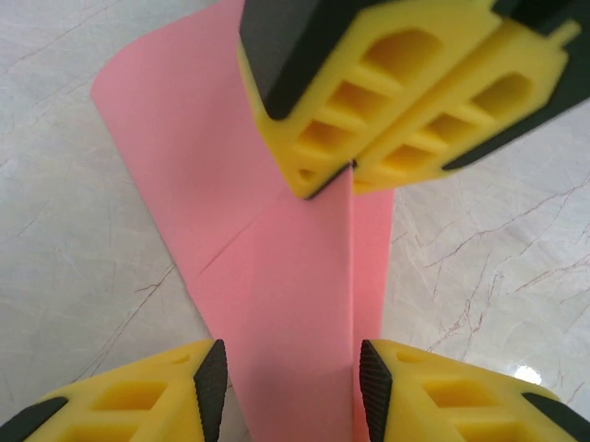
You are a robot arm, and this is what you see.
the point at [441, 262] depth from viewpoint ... 133 mm
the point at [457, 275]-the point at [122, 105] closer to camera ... The point at [457, 275]
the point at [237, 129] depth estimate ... 146 mm
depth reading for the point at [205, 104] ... 154 mm
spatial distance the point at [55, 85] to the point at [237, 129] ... 86 mm
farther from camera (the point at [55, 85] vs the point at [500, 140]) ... The point at [55, 85]
